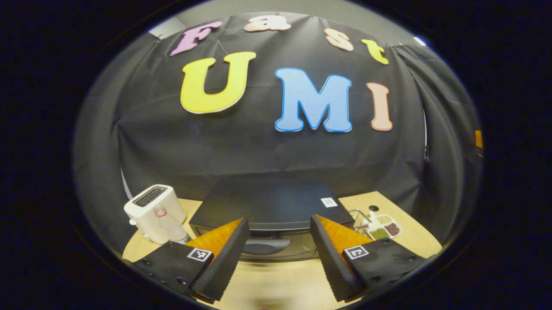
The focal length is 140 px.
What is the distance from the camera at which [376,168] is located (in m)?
0.595

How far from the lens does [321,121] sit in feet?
1.733

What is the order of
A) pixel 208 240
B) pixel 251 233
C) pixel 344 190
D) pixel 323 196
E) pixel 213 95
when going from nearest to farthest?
1. pixel 208 240
2. pixel 251 233
3. pixel 323 196
4. pixel 213 95
5. pixel 344 190

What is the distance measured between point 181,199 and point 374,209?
93.7 cm

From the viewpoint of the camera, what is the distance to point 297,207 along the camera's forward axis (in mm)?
280

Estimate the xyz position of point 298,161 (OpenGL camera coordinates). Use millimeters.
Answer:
(93, -12, -560)

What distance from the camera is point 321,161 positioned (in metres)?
0.567

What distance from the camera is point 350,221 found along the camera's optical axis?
0.217 m

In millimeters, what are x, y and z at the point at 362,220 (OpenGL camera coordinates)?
(323, -262, -388)

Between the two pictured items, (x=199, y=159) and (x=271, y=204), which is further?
(x=199, y=159)

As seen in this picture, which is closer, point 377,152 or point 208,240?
point 208,240

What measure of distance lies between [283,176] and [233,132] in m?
0.284

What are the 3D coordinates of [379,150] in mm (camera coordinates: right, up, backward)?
(536, 51, -568)

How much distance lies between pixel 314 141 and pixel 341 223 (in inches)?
15.68

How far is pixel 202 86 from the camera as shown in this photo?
1.410ft

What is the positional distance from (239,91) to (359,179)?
711 mm

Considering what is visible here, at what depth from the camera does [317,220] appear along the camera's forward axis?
0.125 meters

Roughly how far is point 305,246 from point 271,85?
1.946 feet

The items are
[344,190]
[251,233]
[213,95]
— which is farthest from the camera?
[344,190]

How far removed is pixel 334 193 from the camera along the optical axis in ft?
2.044

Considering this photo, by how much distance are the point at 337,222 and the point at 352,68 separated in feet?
2.361

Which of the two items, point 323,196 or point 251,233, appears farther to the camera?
point 323,196

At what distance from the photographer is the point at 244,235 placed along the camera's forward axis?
119 millimetres
